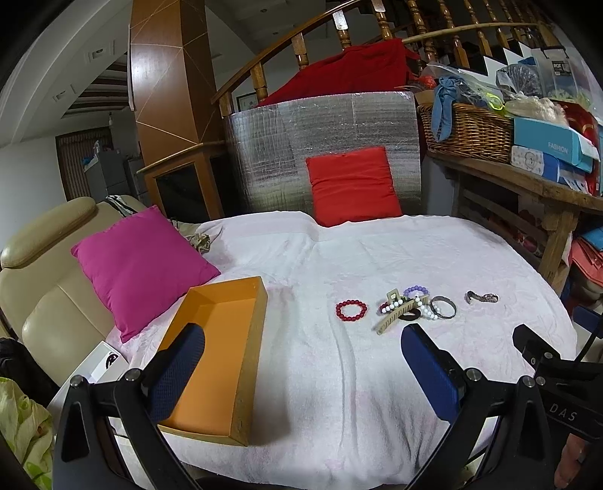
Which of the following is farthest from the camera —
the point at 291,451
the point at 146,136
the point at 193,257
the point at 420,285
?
the point at 146,136

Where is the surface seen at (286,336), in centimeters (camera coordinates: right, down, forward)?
(-2.9, 15.4, 43.7)

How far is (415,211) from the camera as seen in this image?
1.18m

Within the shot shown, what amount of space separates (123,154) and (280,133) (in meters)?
4.82

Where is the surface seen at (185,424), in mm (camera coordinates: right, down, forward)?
(-197, 283, 281)

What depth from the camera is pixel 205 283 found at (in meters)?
0.69

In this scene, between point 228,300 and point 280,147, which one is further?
point 280,147

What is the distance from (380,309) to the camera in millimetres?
443

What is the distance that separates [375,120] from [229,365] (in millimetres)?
1182

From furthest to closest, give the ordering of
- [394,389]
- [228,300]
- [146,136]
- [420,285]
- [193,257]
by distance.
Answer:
1. [146,136]
2. [193,257]
3. [228,300]
4. [420,285]
5. [394,389]

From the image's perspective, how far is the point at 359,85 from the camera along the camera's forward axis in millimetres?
895

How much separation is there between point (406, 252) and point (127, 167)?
5097 mm

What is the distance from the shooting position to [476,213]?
3.244 ft

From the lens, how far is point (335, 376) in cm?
33.9

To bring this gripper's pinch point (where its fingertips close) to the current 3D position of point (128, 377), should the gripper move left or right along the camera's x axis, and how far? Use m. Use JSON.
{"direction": "left", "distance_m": 0.064}

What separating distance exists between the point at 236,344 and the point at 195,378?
11.4 centimetres

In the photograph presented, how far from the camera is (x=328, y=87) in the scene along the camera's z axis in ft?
3.04

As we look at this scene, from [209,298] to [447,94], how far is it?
41.77 inches

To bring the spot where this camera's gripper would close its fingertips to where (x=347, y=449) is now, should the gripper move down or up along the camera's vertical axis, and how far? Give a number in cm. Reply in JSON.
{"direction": "down", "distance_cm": 22.5}

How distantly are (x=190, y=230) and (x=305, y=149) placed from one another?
0.69m

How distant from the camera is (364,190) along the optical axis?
0.99m

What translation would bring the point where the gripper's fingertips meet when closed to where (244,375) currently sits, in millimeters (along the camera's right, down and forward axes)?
(-88, 147, 190)

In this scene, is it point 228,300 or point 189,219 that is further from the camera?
point 189,219

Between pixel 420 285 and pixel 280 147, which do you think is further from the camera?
pixel 280 147

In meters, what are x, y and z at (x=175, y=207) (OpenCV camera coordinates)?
(-0.676, -0.275, 1.092)

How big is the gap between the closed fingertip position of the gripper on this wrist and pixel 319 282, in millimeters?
448

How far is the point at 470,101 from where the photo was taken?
0.51 meters
